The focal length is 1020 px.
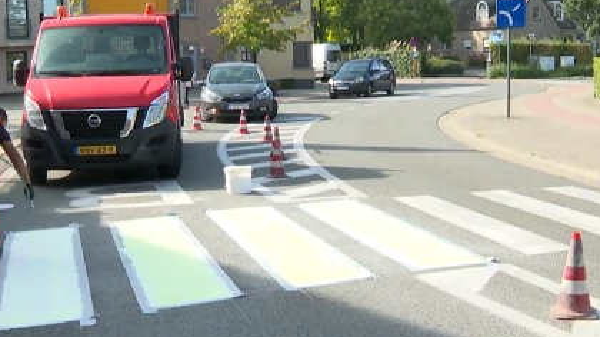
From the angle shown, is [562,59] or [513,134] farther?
[562,59]

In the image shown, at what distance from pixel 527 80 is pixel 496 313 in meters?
52.9

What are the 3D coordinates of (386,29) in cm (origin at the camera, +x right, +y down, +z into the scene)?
(640, -1033, 7677)

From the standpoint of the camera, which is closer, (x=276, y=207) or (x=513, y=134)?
(x=276, y=207)

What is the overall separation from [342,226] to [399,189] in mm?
2726

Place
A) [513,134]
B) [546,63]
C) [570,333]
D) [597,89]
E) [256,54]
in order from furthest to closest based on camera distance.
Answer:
[546,63]
[256,54]
[597,89]
[513,134]
[570,333]

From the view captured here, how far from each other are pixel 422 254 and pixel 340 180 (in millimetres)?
4897

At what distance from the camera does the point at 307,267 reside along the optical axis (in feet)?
27.9

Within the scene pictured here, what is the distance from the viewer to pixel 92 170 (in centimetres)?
1510

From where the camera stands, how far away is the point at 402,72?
6760 centimetres

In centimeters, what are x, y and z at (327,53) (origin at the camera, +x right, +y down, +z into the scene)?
(181, -750, 6734)

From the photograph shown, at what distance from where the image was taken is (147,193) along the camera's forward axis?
13115 mm

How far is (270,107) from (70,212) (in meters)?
15.0

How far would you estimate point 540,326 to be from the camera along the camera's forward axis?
22.1 feet

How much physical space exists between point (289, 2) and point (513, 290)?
52769 mm

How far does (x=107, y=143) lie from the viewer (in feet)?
43.5

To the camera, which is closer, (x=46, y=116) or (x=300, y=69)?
(x=46, y=116)

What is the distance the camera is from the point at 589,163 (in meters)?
15.3

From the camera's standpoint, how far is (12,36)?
5023cm

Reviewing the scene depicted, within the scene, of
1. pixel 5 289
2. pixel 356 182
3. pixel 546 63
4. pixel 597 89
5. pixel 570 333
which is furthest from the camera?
pixel 546 63

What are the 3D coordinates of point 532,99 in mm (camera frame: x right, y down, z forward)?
(7747, -2305, 34614)

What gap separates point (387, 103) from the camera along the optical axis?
113 ft

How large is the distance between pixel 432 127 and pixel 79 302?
16845 mm
